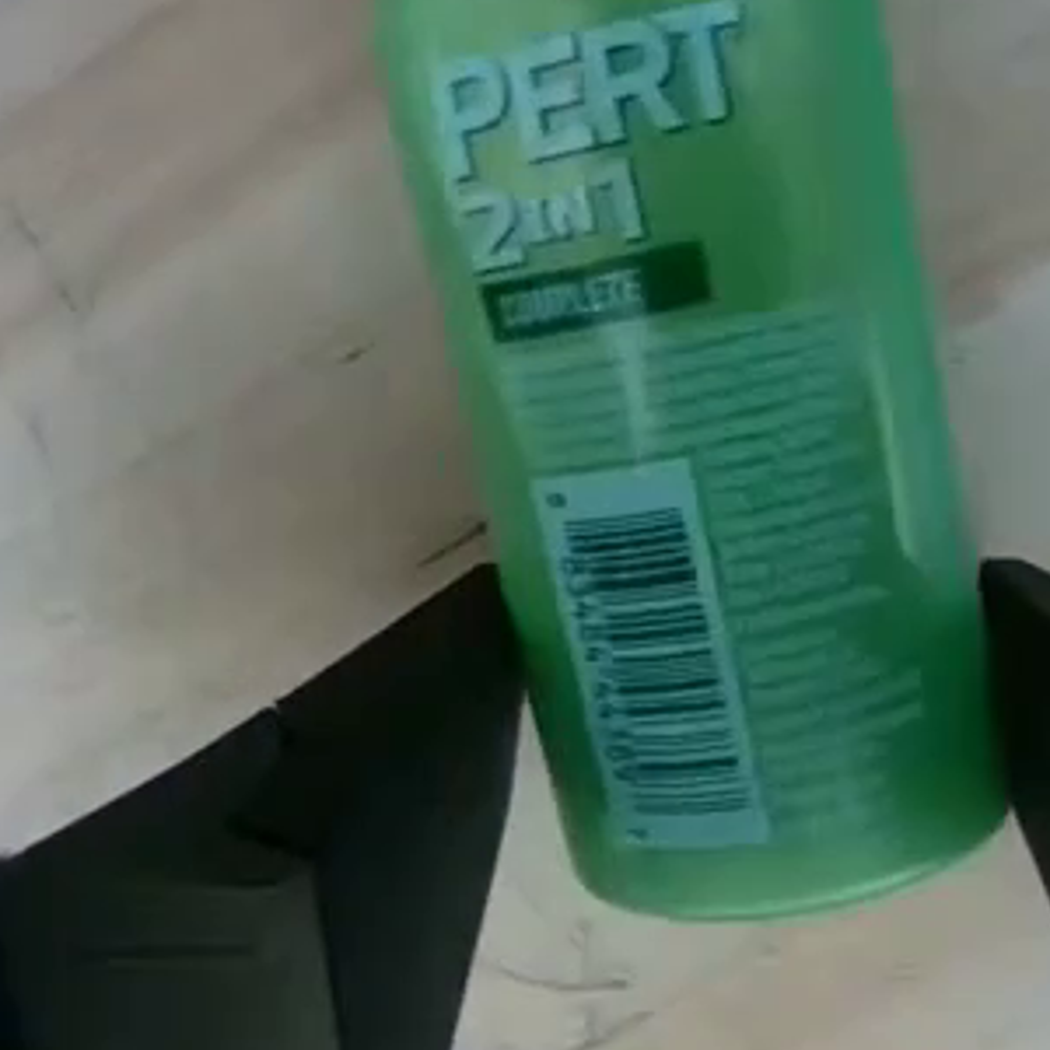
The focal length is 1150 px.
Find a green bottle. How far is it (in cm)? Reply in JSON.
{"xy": [635, 40], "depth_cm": 7.1}
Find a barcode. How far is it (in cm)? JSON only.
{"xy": [642, 610], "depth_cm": 8.0}
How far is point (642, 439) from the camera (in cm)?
7.6
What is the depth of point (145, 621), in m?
0.105
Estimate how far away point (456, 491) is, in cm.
10.3
